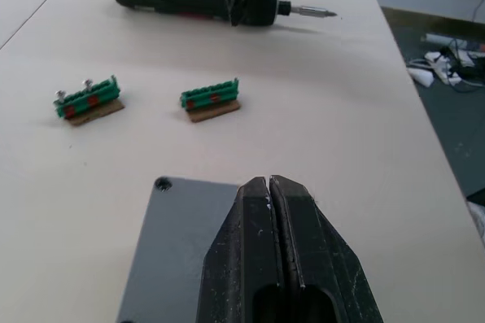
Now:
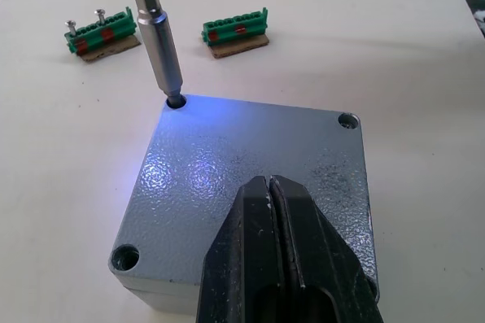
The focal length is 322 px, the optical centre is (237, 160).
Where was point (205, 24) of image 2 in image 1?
[183, 93]
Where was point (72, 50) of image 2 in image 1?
[59, 115]
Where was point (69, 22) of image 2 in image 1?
[59, 92]
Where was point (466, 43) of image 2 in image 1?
[408, 107]
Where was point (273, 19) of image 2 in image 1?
[243, 85]
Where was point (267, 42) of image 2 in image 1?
[238, 107]
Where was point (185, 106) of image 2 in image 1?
[170, 187]
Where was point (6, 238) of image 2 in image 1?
[0, 305]
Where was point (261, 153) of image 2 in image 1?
hidden
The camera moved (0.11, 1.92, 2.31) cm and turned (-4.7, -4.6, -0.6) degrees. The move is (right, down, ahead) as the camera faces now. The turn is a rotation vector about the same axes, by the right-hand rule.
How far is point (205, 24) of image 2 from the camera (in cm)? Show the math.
In image 1: (183, 93)
Lens distortion: small
Corrected for the turn = (183, 93) rotated by (4.7, 4.6, 0.6) degrees = (209, 65)
Parallax in y = 65 - 24 = 41 px
Pixels from centre = 65 - 160 = -95 px
Depth = (focal length * move down - pixels from centre * move ahead) / parallax = (322 * 1.92 - (-95) * 2.31) / 41 = (618.24 - (-219.45)) / 41 = 837.69 / 41 = 20.4 cm
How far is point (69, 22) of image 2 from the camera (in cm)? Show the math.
In image 1: (59, 92)
Lens distortion: small
Corrected for the turn = (59, 92) rotated by (4.7, 4.6, 0.6) degrees = (89, 65)
Parallax in y = 65 - 22 = 43 px
Pixels from centre = 65 - 160 = -95 px
Depth = (focal length * move down - pixels from centre * move ahead) / parallax = (322 * 1.92 - (-95) * 2.31) / 43 = (618.24 - (-219.45)) / 43 = 837.69 / 43 = 19.5 cm
